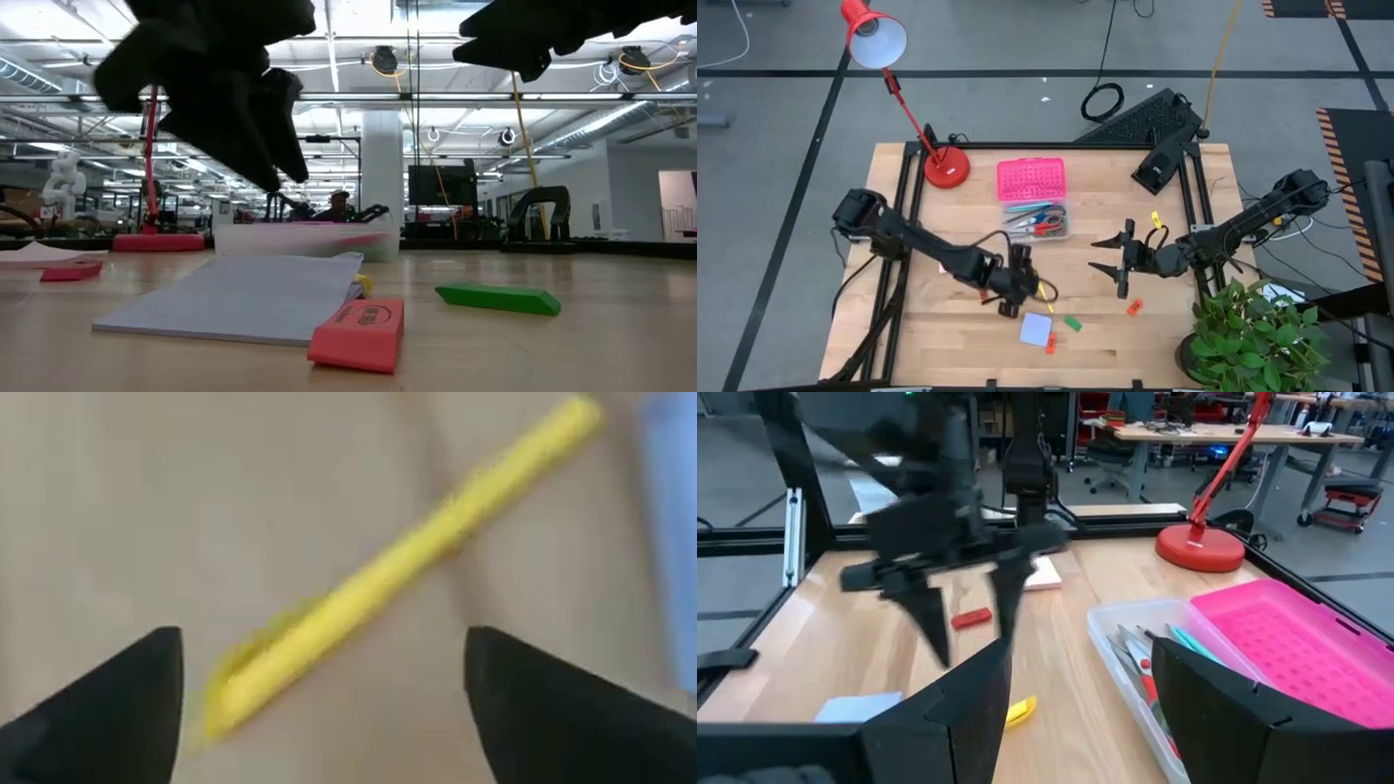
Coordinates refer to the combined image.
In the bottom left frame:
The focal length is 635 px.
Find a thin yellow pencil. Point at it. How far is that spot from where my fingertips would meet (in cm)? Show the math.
Where the fingertips would meet: pixel (328, 659), depth ≈ 11.0 cm
Thin yellow pencil: pixel (401, 562), depth ≈ 17.2 cm
Ahead = object depth - fingertip depth = 17.2 - 11.0 = 6.2 cm
Right of the fingertips ≈ 2.5 cm
Down from the fingertips ≈ -1.5 cm
Distance = √(ahead² + right² + down²) = √(6.2² + 2.5² + (-1.5)²) = 6.9 cm
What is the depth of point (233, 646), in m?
0.19
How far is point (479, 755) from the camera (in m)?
0.16
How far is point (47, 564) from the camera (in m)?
0.21
